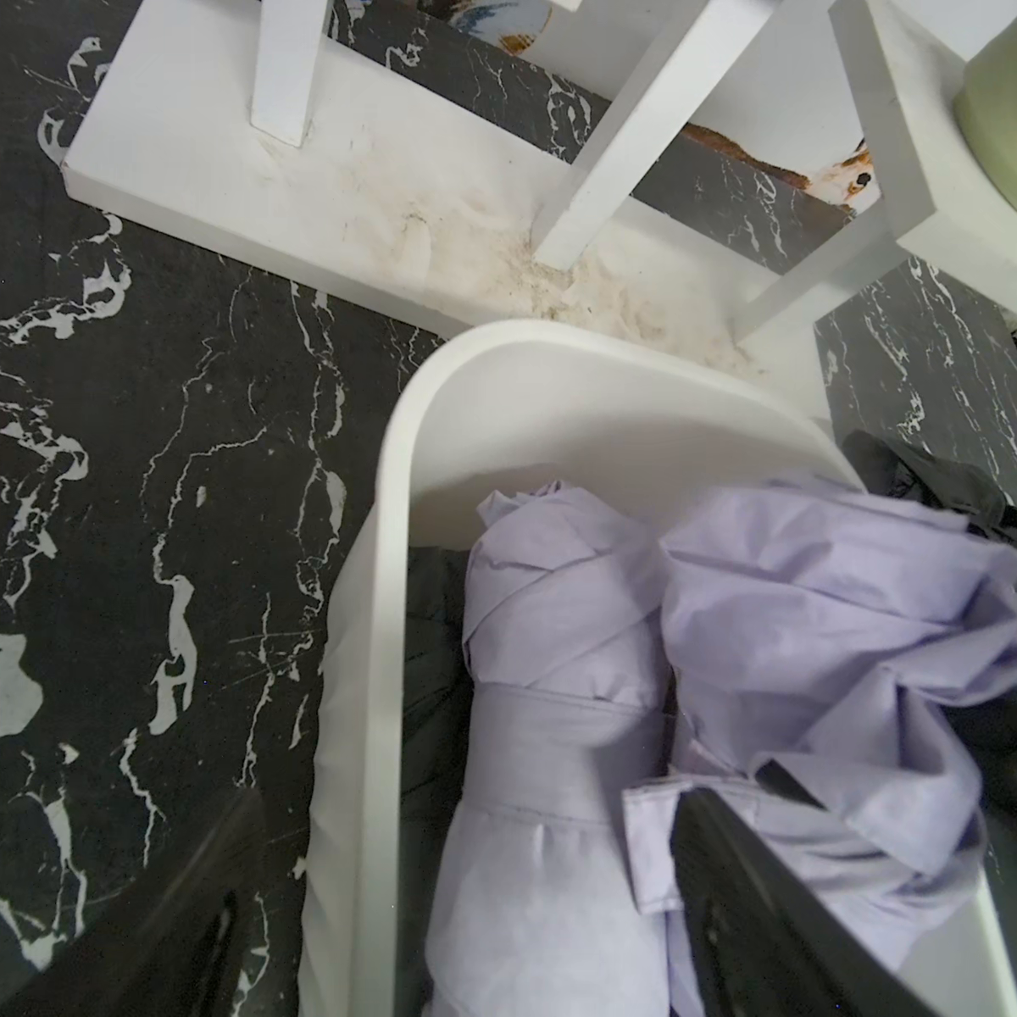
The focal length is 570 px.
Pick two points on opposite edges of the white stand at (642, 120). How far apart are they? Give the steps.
Physical size ≈ 3.1 cm
Endpoints: (616, 100), (670, 141)
Size in the image = √((670 - 616)² + (141 - 100)²) = 68 px
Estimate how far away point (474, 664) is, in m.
0.156
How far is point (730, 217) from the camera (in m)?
0.461
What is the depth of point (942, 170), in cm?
22.9
